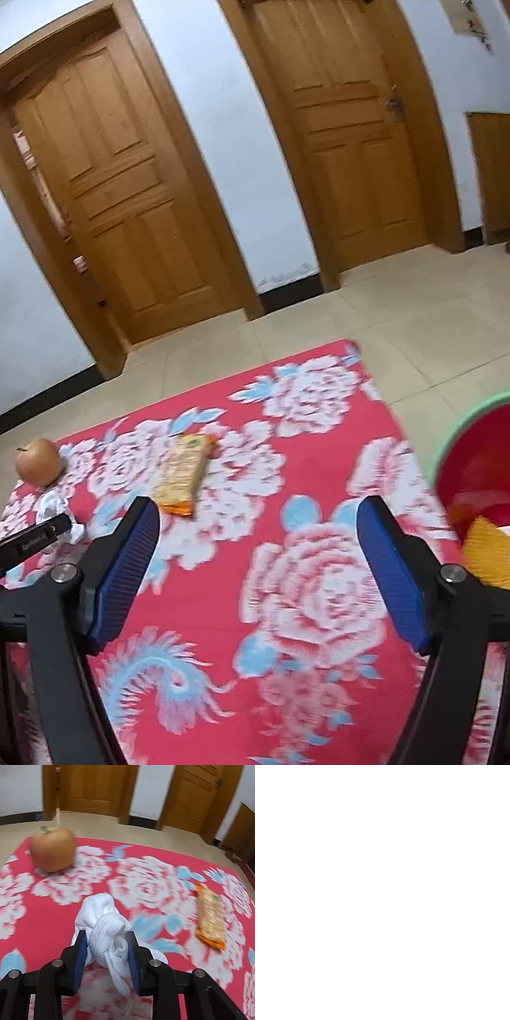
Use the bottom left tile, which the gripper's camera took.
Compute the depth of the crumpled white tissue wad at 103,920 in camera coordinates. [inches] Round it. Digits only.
4

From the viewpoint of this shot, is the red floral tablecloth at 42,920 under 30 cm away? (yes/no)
Yes

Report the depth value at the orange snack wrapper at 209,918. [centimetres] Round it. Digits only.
18

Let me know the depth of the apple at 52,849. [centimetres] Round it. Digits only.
16

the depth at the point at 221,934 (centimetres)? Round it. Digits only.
17

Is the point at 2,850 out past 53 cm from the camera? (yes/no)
Yes

